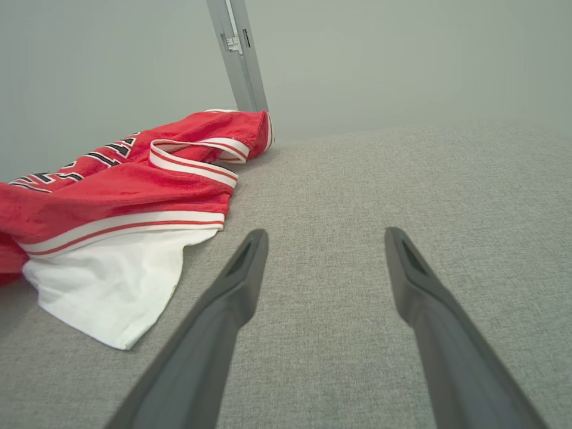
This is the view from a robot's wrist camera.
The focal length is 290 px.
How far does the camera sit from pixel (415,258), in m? The depth is 0.086 m.
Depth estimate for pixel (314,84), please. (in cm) The camera is 68.8 cm from pixel (314,84).
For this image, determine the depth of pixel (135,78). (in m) Approximately 0.709 m.
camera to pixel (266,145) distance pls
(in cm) Depth: 39.1 cm.
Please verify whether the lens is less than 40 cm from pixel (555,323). Yes.
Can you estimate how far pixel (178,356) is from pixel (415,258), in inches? Approximately 2.7 in.
